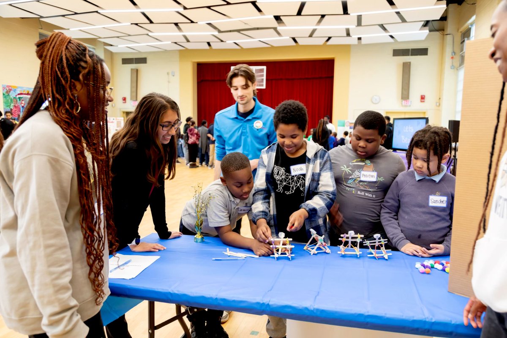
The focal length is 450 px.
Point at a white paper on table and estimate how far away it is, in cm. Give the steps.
Pixel: (130, 266)
Edge pixels: (109, 269), (159, 257)
Span in pixels = √((159 − 109)² + (269 − 257)²) = 51 px
True span ≈ 22.1 cm
Distance from the camera = focal length × true span / span in pixels = 450 × 22.1 / 51 = 195.0 cm
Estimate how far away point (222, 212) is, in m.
2.245
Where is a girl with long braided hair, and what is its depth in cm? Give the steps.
Pixel: (423, 197)
Edge pixels: (412, 255), (433, 126)
Span in pixels = √((433 − 412)² + (255 − 126)²) = 131 px
True span ≈ 62.7 cm
Distance from the camera = focal length × true span / span in pixels = 450 × 62.7 / 131 = 215.4 cm
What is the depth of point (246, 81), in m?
2.777
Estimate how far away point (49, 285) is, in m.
1.365
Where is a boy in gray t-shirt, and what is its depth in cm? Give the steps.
Pixel: (362, 179)
Edge pixels: (339, 244), (375, 111)
Span in pixels = √((375 − 339)² + (244 − 111)²) = 138 px
True span ≈ 73.8 cm
Distance from the camera = focal length × true span / span in pixels = 450 × 73.8 / 138 = 240.7 cm
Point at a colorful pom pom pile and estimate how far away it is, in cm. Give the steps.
Pixel: (433, 265)
Edge pixels: (415, 266), (450, 265)
Span in pixels = √((450 − 415)² + (266 − 265)²) = 35 px
True span ≈ 14.6 cm
Distance from the camera = focal length × true span / span in pixels = 450 × 14.6 / 35 = 187.7 cm
